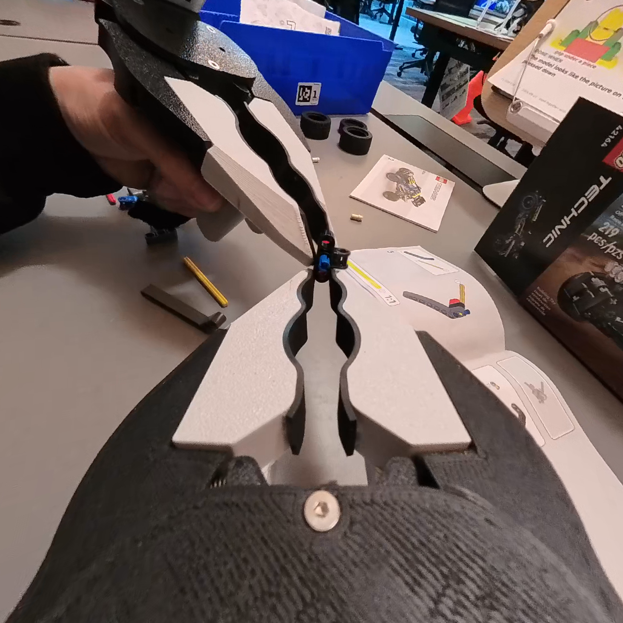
[request] What is the depth value of the spot at column 241, row 429, in centimetres? Digits only.
[reply] 6.8
[request] Estimate depth: the spot at column 349, row 297. I need it in centimetres. Digits only.
[reply] 11.0
[request] Could you check which is nearer to the camera, the spot at column 150, row 376 or the spot at column 103, row 267?
[reply] spot at column 150, row 376
[request] Which has more distance from the camera: the spot at column 7, row 139 or the spot at column 576, row 199?
[reply] spot at column 576, row 199
[request] Depth of the spot at column 189, row 217 from the viewer, in centimetres? Digits only.
[reply] 21.1
